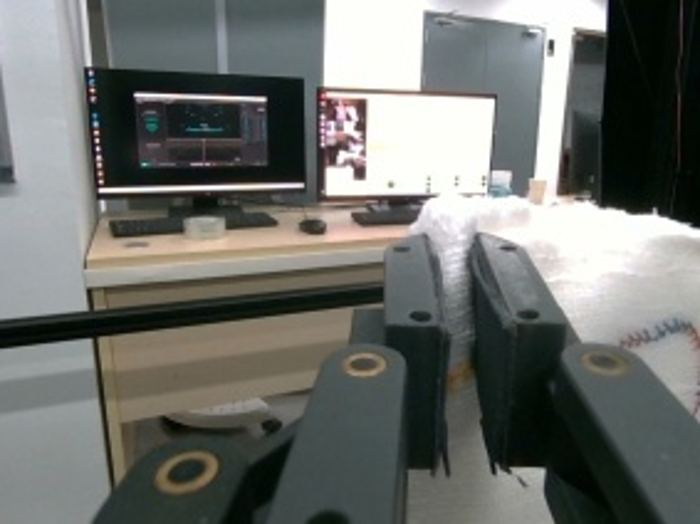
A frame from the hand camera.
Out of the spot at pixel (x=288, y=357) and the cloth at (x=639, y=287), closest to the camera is the cloth at (x=639, y=287).
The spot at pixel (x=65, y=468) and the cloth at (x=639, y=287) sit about 1.44 m from each other.
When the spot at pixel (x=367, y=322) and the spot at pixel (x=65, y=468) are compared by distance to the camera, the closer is the spot at pixel (x=367, y=322).
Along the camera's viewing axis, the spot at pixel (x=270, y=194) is 1.73 m out.
